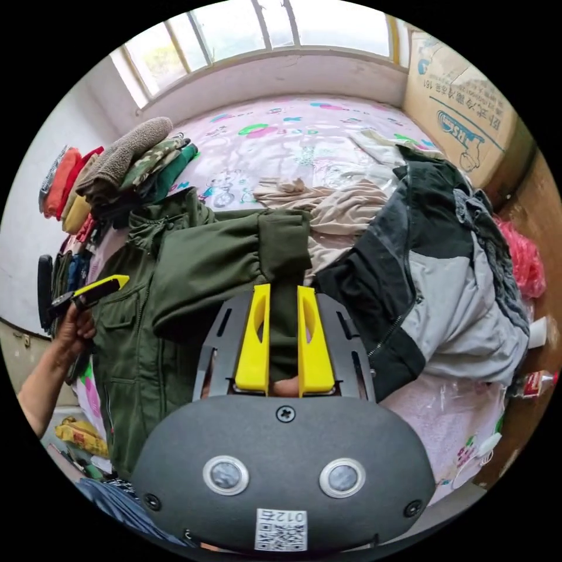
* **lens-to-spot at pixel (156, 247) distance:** 367 mm
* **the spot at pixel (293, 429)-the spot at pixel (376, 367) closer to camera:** the spot at pixel (293, 429)
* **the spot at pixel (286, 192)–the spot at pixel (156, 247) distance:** 385 mm
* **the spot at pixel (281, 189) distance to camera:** 397 mm
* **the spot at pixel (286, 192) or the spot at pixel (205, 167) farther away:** the spot at pixel (205, 167)
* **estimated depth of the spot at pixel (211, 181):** 490 mm
